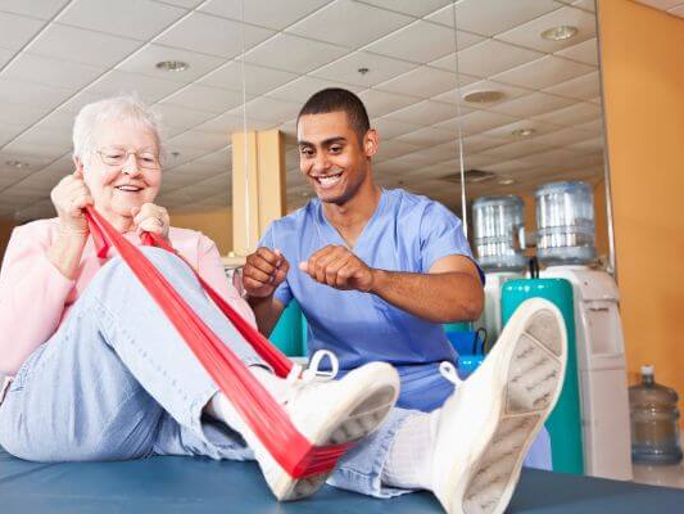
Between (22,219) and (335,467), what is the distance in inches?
437

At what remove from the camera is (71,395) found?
1304mm

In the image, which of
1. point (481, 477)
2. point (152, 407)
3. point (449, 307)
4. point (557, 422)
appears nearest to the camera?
point (481, 477)

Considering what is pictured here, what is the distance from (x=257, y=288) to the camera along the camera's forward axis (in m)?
1.79

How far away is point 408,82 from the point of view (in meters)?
5.45

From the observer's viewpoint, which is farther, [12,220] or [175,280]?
[12,220]

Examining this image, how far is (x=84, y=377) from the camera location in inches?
51.0

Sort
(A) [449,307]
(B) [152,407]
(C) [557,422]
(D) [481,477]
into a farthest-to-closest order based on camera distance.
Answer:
(C) [557,422] > (A) [449,307] > (B) [152,407] > (D) [481,477]

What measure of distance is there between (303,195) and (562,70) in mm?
2100

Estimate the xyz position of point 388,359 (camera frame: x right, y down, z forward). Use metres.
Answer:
(0.11, 0.25, 1.80)

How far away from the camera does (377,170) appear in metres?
7.22

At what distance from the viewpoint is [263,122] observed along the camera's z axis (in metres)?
6.10

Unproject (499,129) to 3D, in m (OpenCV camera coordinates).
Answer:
(1.23, -1.00, 5.72)

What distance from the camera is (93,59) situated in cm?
482

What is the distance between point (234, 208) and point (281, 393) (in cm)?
515

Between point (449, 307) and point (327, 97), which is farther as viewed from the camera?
point (327, 97)

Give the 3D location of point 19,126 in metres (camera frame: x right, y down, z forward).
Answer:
(-2.81, -1.14, 6.40)

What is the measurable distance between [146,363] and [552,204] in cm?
373

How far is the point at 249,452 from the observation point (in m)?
1.36

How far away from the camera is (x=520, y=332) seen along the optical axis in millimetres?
1032

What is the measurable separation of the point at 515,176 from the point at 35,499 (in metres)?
5.02

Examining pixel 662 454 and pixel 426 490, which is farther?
pixel 662 454

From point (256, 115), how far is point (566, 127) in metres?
2.43
